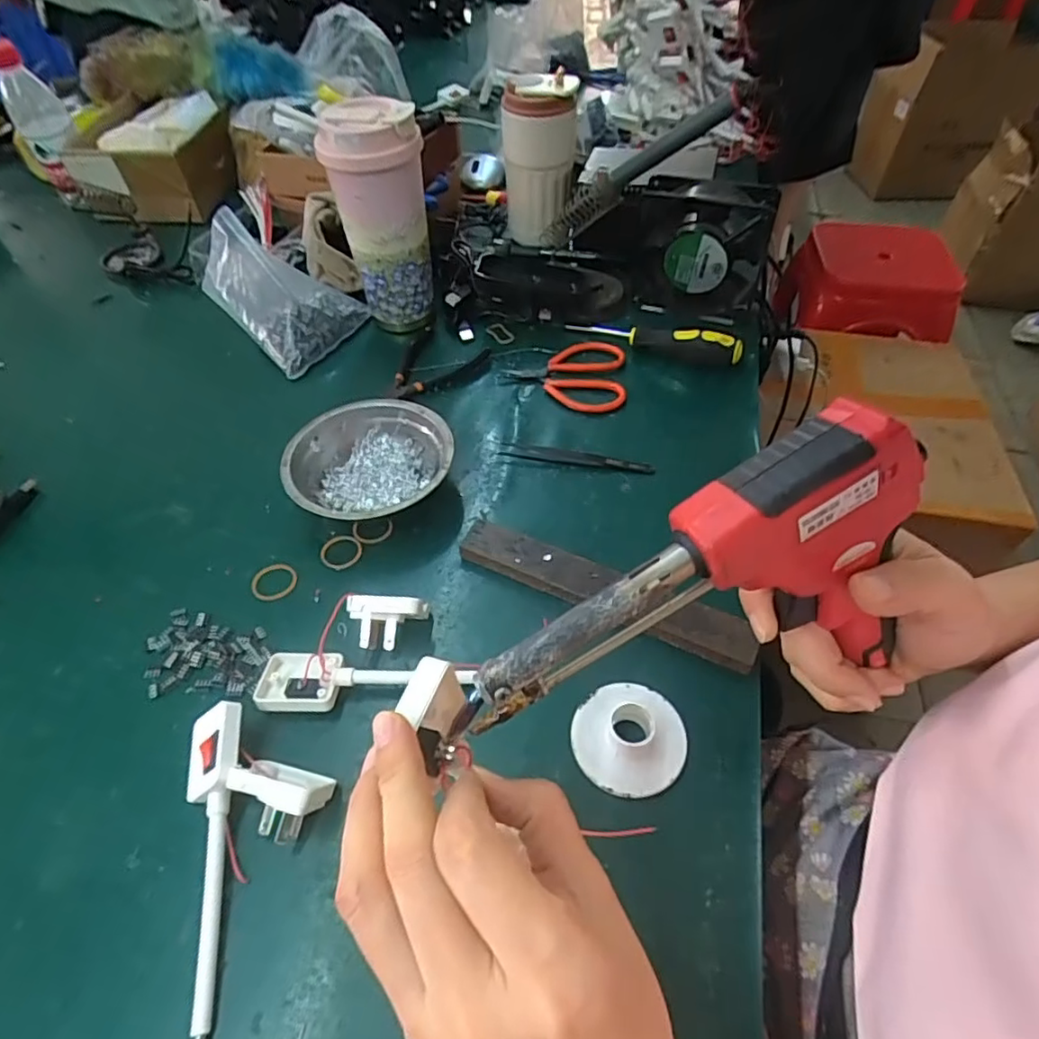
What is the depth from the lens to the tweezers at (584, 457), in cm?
51.0
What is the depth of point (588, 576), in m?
0.41
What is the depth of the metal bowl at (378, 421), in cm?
48.2
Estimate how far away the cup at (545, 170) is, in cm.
65.1
